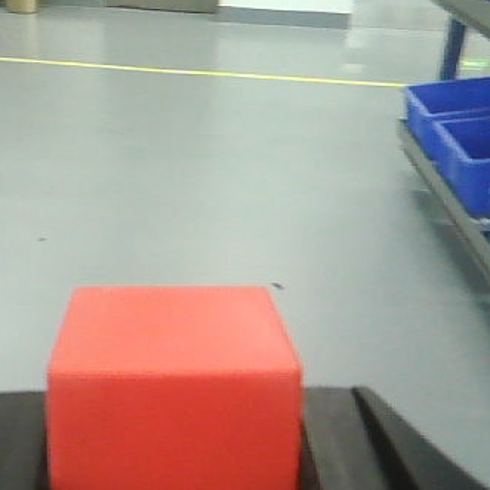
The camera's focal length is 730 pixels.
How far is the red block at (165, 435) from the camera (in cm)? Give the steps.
Actual span: about 3.5 cm
Endpoints: (49, 435), (299, 435)
Span in the image = 299 - 49 = 250 px
Distance = focal length * actual span / span in the image = 730 * 3.5 / 250 = 10.2 cm
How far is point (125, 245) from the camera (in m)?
2.206
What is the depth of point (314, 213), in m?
2.419
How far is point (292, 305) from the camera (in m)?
1.933
